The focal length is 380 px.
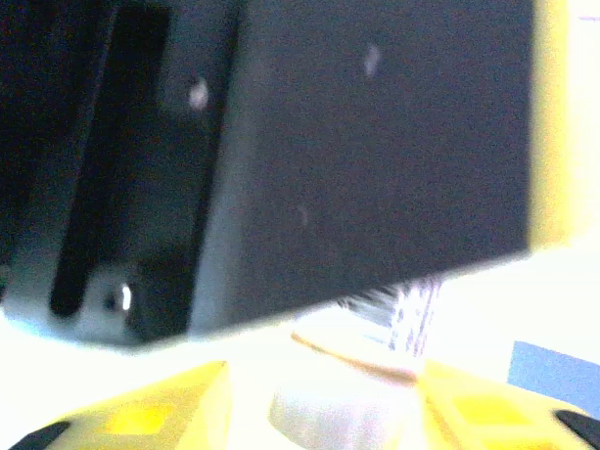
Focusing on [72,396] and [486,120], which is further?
[72,396]

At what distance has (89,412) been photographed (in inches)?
2.65

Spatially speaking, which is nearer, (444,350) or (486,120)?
(486,120)

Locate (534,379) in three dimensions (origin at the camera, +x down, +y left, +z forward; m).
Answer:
(0.110, -0.168, 0.267)

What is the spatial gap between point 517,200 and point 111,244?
1.74 inches

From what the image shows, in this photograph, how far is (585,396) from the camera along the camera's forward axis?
0.26 metres

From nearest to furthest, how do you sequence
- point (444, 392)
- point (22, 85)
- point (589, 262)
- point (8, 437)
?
1. point (22, 85)
2. point (444, 392)
3. point (589, 262)
4. point (8, 437)

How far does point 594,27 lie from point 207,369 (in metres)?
0.49

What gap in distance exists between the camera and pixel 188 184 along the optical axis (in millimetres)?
44

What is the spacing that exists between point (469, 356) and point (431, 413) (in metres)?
0.25

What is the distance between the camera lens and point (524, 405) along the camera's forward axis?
65 millimetres

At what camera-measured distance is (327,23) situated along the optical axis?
0.126 feet

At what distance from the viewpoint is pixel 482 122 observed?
1.51 inches

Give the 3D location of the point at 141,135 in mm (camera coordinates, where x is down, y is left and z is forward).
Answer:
(-11, 19, 46)

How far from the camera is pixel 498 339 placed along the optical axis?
284mm

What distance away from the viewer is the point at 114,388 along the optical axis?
35.1 centimetres

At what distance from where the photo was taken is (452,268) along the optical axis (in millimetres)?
36

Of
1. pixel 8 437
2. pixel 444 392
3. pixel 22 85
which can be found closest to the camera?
pixel 22 85

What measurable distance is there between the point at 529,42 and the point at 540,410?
2.30 inches

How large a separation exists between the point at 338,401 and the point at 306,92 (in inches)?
2.02

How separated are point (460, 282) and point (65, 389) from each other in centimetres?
37.8

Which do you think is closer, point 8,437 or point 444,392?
point 444,392

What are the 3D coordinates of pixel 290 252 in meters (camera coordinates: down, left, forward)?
(0.003, 0.001, 0.035)
